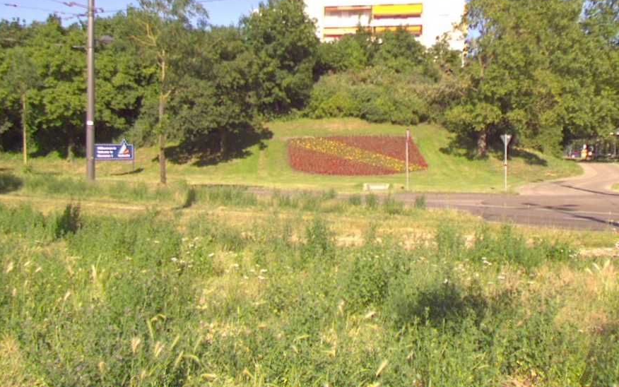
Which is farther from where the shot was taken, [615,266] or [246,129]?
[246,129]

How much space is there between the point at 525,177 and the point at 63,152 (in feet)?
123

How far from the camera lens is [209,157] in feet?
160

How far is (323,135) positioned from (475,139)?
1126cm

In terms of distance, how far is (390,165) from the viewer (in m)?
44.9

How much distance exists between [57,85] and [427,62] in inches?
1177

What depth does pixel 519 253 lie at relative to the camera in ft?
29.0

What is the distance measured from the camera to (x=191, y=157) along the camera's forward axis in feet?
163

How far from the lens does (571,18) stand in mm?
71756

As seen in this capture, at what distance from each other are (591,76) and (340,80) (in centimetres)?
2807

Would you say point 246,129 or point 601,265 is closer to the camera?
point 601,265

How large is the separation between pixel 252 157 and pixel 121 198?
27.1 metres

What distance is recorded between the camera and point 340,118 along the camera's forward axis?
54032 mm

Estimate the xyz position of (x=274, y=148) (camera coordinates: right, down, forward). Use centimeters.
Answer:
(-243, -309, 4943)

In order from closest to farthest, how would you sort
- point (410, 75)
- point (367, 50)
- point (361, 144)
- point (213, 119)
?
point (213, 119) → point (361, 144) → point (410, 75) → point (367, 50)

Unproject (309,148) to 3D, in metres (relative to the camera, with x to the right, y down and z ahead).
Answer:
(-0.03, -3.05, 48.70)

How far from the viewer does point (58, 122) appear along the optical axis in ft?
177

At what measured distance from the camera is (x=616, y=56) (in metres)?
70.2

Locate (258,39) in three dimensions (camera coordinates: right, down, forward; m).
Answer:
(-3.80, -11.15, 51.61)

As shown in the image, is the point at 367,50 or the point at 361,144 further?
the point at 367,50

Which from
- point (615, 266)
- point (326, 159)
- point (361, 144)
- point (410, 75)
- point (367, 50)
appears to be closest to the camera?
point (615, 266)

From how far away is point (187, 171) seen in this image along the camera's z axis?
4685 centimetres

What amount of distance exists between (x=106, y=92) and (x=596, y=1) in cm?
5050
